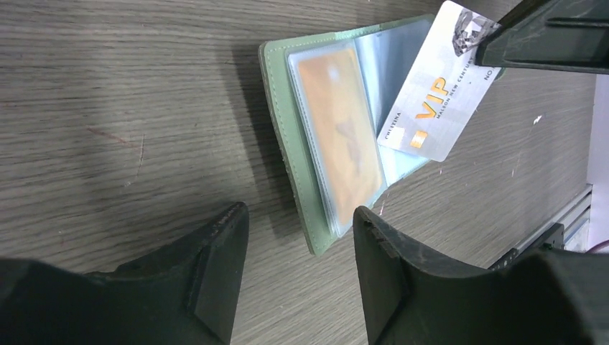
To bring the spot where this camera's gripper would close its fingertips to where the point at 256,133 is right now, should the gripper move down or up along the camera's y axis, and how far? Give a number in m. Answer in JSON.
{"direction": "up", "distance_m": 0.038}

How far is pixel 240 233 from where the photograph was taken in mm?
130

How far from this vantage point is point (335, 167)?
6.32 inches

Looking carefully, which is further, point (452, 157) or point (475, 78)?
point (452, 157)

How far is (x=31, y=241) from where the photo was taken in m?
0.10

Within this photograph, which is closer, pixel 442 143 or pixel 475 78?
pixel 475 78

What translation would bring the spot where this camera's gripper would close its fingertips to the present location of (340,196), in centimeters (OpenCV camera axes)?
(2.2, -0.6, 1.5)

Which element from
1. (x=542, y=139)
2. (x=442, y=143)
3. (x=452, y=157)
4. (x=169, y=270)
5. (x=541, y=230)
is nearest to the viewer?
(x=169, y=270)

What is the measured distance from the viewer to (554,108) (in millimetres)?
420

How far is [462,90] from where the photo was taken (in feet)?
0.61

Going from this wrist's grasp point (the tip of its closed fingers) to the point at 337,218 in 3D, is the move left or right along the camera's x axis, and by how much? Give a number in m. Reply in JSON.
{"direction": "right", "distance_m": 0.020}

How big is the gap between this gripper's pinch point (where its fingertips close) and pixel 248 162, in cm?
3.4

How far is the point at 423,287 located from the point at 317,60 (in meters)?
0.12

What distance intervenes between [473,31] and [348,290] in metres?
0.17

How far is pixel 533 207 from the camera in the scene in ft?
1.36

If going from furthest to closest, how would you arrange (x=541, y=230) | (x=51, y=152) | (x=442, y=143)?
(x=541, y=230)
(x=442, y=143)
(x=51, y=152)

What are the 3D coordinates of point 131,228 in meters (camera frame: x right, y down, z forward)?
(-0.069, 0.021, 0.123)

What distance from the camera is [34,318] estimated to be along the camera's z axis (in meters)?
0.04

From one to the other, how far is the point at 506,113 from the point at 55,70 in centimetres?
37.4

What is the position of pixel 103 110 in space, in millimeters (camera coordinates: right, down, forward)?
(-74, -24, 113)

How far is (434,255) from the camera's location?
3.37 inches

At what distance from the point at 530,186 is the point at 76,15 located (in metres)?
0.47

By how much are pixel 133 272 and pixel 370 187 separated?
0.452 ft

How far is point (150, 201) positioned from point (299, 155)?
0.07 meters

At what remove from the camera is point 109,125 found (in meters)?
0.12

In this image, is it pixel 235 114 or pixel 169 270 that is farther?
pixel 235 114

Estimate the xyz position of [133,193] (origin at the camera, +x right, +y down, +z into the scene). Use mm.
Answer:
(-68, 8, 122)
